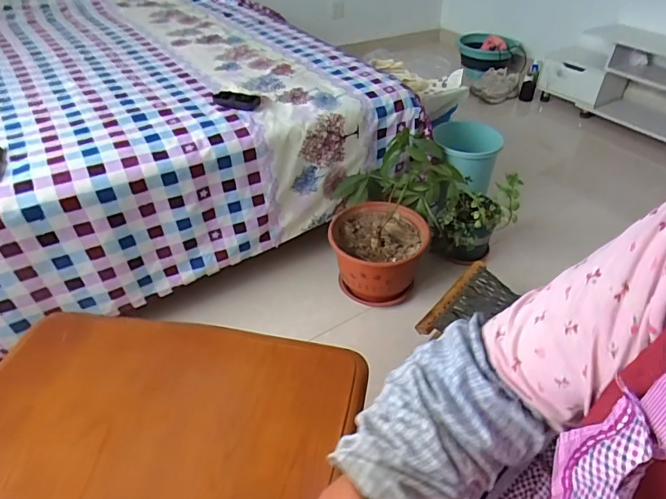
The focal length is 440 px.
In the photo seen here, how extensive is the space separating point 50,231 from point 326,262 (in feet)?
2.13

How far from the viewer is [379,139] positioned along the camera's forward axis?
3.801 feet

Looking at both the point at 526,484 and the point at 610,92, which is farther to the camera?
the point at 610,92

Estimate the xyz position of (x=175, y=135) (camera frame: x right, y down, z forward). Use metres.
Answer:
(-0.334, -0.245, 0.975)

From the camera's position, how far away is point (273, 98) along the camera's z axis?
1.12 metres

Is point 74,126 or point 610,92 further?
point 610,92

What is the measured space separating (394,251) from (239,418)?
69.5cm

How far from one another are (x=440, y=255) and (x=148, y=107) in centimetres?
84.9

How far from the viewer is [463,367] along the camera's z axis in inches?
13.03

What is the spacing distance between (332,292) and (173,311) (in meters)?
0.43

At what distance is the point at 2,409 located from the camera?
50.9cm

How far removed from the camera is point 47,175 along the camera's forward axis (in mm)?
872

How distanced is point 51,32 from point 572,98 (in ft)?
7.10

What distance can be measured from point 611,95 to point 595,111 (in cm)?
11.9

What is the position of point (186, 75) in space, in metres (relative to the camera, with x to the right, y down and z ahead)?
(-0.393, -0.476, 1.234)

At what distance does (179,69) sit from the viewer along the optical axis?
1269 mm

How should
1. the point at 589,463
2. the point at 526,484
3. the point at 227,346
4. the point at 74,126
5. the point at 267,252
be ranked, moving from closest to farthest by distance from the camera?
the point at 589,463
the point at 526,484
the point at 227,346
the point at 74,126
the point at 267,252

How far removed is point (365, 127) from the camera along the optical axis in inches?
43.62

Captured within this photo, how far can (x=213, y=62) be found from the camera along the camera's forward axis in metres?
1.30

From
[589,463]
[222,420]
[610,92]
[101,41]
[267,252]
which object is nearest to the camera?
[589,463]

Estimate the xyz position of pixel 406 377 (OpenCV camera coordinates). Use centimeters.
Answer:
(6.4, 10.9, 36.7)

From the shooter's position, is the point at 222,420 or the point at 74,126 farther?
the point at 74,126

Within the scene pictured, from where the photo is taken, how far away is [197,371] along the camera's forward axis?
542mm
